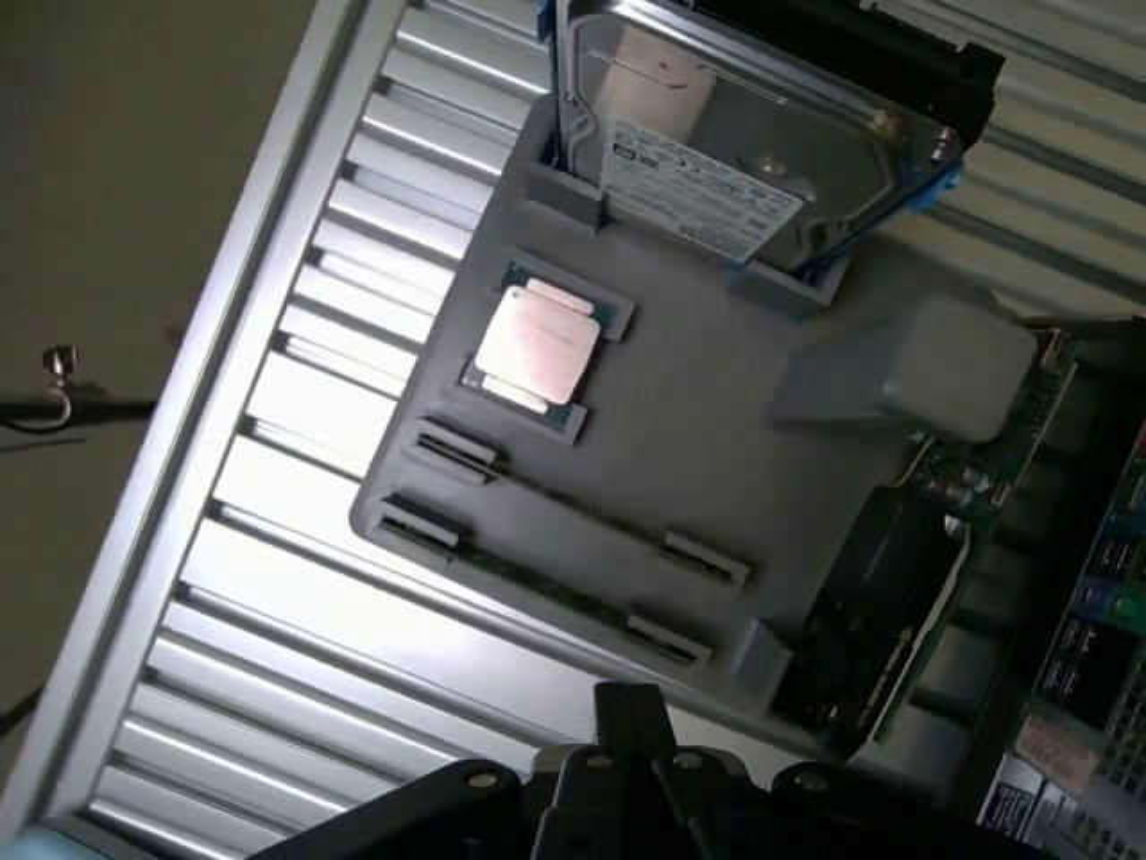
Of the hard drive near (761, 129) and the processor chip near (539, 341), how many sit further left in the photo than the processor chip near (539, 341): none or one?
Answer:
None
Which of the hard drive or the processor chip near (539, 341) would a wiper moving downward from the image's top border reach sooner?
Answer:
The hard drive
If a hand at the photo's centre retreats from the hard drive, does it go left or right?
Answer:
Left
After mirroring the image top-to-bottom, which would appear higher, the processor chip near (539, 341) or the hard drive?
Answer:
The processor chip
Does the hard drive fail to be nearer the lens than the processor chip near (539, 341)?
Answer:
No
